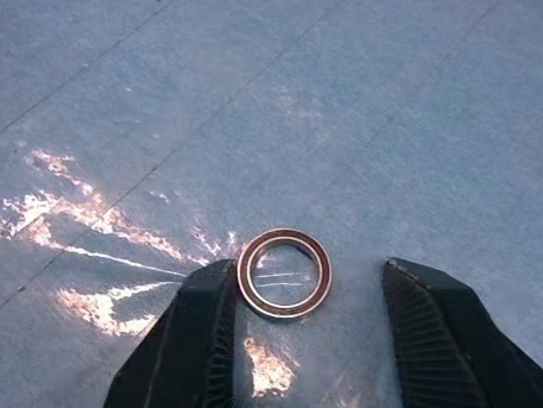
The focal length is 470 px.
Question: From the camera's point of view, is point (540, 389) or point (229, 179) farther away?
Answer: Point (229, 179)

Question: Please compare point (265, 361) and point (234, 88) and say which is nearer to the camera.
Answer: Point (265, 361)

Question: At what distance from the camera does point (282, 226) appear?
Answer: 0.111 m

